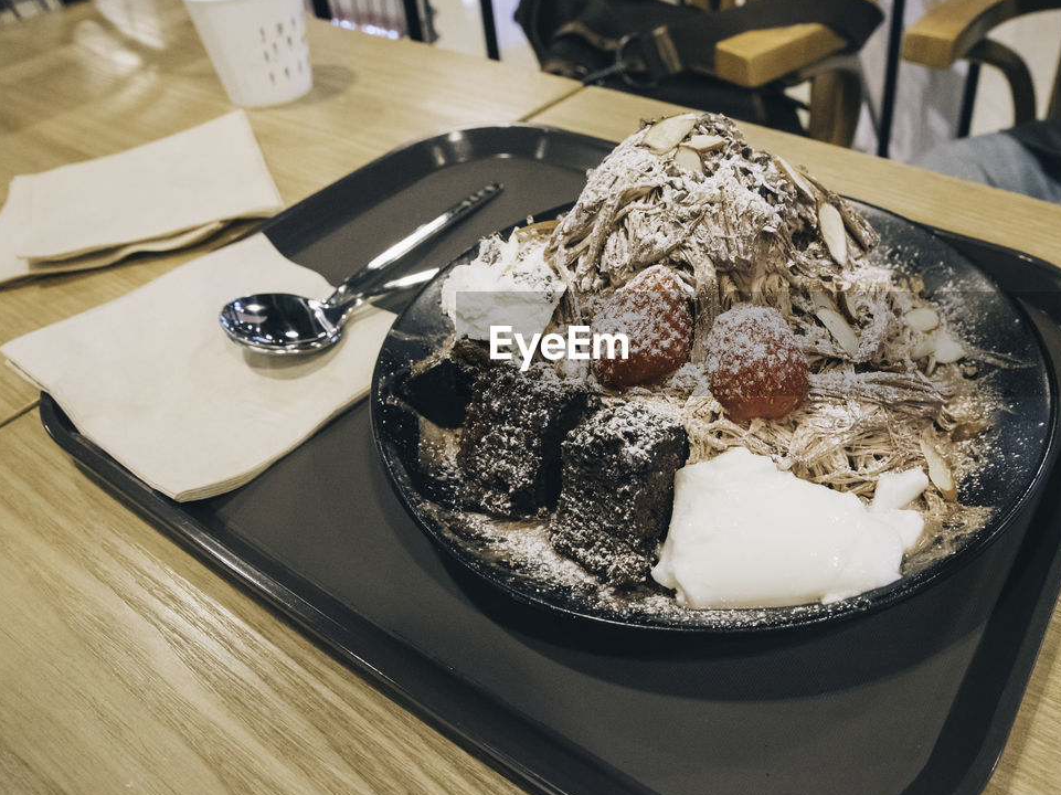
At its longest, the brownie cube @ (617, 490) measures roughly 5.2 centimeters.
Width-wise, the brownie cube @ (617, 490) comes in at 3.3 centimeters.
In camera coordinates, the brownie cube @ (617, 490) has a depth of 27.7 centimeters.
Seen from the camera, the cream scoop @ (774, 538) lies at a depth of 27.6 centimeters.
